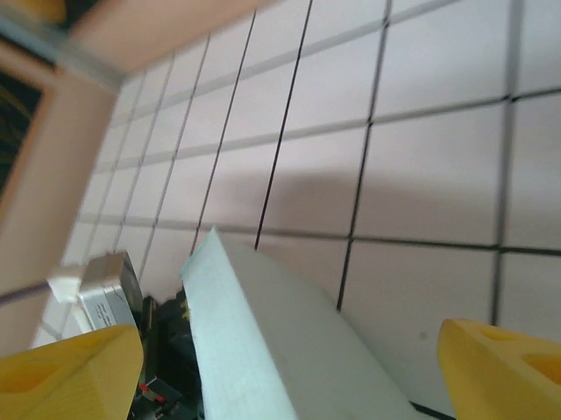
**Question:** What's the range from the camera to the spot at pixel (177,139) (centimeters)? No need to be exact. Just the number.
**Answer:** 50

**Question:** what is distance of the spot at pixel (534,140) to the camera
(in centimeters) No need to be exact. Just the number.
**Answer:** 21

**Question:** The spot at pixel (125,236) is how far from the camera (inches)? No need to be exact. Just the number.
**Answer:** 20

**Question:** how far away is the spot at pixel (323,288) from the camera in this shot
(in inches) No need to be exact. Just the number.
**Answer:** 11

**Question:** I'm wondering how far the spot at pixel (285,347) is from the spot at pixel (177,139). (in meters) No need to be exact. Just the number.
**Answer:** 0.42

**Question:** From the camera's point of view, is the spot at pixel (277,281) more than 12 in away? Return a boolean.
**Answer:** False

